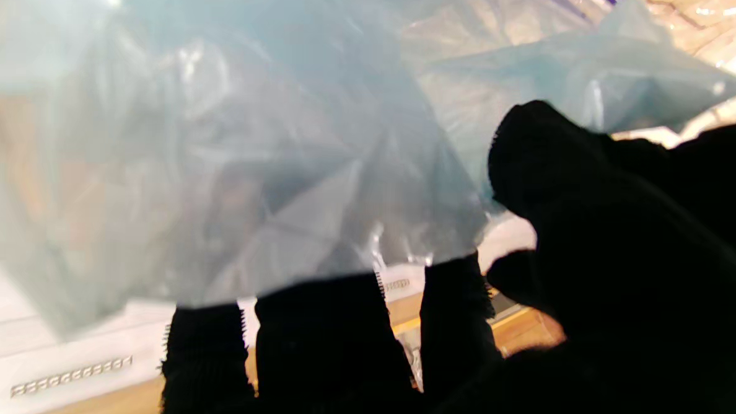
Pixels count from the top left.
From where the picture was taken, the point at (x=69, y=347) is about 11.2 inches away.
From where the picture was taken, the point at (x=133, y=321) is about 12.5 inches away.
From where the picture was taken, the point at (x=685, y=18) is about 8.8 inches away.
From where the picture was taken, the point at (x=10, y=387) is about 10.1 inches away.
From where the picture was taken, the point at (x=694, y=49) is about 10.4 inches away.
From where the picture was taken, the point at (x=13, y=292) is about 10.8 inches away.
